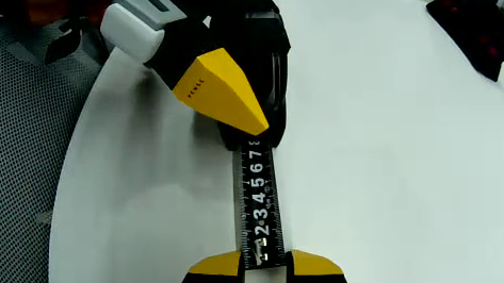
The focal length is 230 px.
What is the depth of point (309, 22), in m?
0.26
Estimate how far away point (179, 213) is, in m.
0.14
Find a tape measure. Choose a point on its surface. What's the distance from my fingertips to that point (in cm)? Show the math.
Where the fingertips would meet: pixel (271, 242), depth ≈ 12.5 cm
Tape measure: pixel (261, 244), depth ≈ 11.1 cm
Ahead = object depth − fingertip depth = 11.1 − 12.5 = -1.4 cm
Right of the fingertips ≈ -0.6 cm
Down from the fingertips ≈ -0.6 cm
Distance = √(ahead² + right² + down²) = √((-1.4)² + (-0.6)² + (-0.6)²) = 1.6 cm
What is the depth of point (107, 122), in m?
0.18
